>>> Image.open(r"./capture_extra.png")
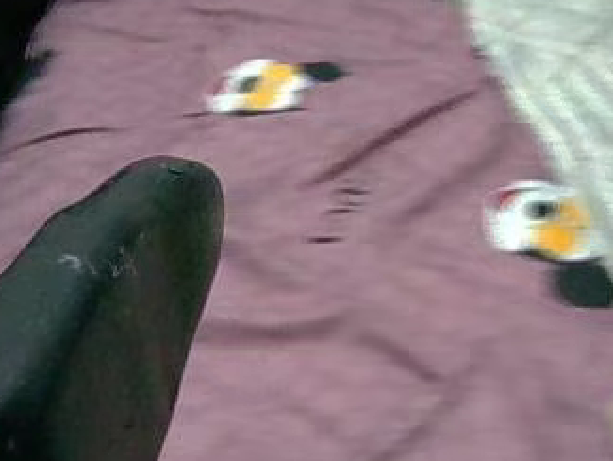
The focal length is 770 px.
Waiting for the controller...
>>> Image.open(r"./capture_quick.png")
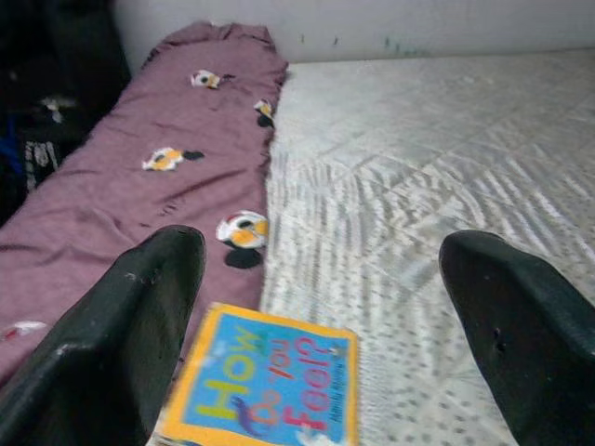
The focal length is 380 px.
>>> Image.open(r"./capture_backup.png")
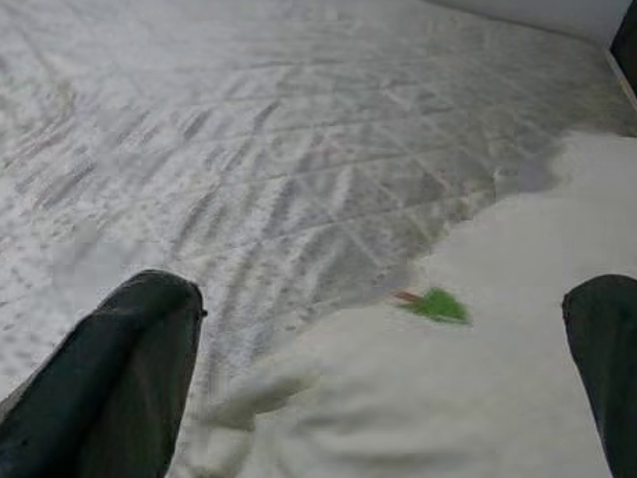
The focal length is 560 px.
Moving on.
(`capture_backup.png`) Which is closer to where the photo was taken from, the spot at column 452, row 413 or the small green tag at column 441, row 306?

spot at column 452, row 413

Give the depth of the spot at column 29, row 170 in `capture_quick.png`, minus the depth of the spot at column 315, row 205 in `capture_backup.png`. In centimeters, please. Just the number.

49

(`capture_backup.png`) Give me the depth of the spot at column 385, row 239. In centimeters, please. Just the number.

62

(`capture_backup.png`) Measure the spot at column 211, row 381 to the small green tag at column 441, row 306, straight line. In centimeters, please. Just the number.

20

